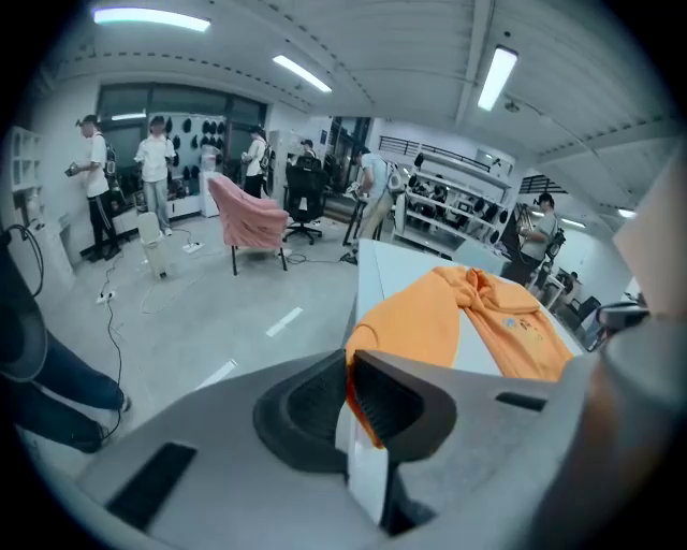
Question: Is the spot at column 392, row 168 more remote from the camera than the spot at column 248, row 206?
Answer: Yes

Question: Give the 3D distance separating the spot at column 216, row 229 and the spot at column 392, row 168. A rough figure will do.
Answer: 260 cm

Question: Tell me the distance from the camera to the spot at column 216, row 229. A rough figure will do.
Answer: 208 cm

Question: From the camera's viewpoint, is the spot at column 305, row 199 closer in than the spot at column 272, row 216?
Answer: No

